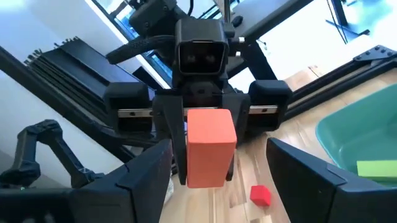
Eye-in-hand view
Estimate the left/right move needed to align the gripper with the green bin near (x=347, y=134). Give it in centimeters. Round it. 27 right
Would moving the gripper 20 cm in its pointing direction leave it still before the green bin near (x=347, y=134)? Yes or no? yes
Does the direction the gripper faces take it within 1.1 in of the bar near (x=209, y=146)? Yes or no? yes
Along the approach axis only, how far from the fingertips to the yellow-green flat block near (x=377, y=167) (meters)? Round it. 0.17
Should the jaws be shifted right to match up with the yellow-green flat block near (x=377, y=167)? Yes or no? yes
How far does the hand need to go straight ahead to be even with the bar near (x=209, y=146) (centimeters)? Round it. 2
